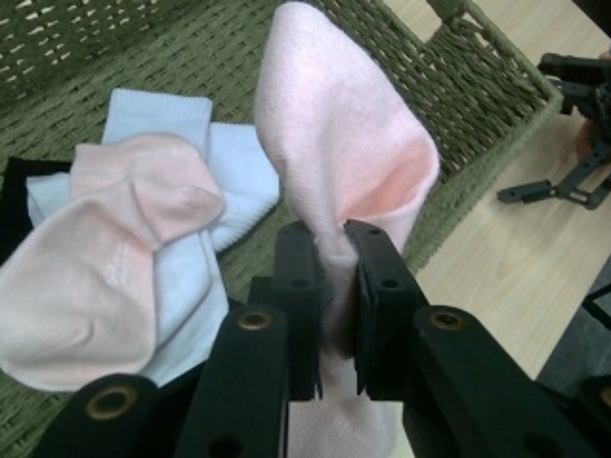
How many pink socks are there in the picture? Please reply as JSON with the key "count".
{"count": 2}
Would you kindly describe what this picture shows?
A black gripper holds a pale pink sock over a green woven basket containing another pink sock, light blue socks and something black, with a light wood-grain surface beside it.
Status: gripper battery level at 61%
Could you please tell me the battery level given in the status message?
The gripper battery level is 61%.
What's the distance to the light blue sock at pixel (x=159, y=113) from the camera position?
Around 28.3 centimetres
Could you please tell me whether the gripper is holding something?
Yes, it is.
